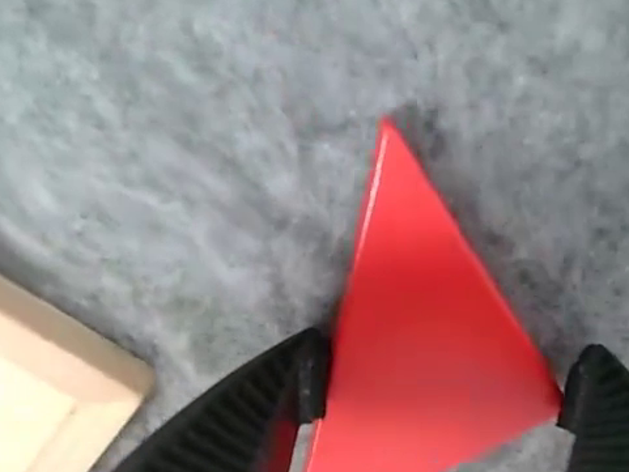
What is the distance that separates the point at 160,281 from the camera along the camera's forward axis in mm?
119

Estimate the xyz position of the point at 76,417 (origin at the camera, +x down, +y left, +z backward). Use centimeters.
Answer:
(3.6, 4.7, -12.1)

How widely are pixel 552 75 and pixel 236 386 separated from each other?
76 mm

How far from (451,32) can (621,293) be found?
0.199 feet

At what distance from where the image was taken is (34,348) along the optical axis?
0.12 meters

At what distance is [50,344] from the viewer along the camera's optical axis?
0.12 meters

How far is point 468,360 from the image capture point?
0.365ft

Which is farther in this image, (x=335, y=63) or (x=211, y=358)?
(x=211, y=358)

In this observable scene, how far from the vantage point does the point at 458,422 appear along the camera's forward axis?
117 mm

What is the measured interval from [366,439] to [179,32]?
0.09 m

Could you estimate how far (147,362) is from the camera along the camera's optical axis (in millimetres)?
126

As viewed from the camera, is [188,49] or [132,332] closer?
[188,49]

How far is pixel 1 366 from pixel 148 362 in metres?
0.03

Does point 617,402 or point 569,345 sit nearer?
point 617,402

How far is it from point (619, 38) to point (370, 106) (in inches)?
1.68

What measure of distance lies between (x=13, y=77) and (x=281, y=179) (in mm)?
48

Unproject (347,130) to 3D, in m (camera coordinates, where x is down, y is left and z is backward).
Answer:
(-0.019, -0.006, -0.105)

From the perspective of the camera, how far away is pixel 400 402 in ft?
0.38

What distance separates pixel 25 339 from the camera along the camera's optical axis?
0.377 ft

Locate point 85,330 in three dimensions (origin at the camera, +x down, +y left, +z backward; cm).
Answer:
(1.9, 4.5, -12.2)

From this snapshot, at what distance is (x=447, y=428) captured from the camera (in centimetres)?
11.7
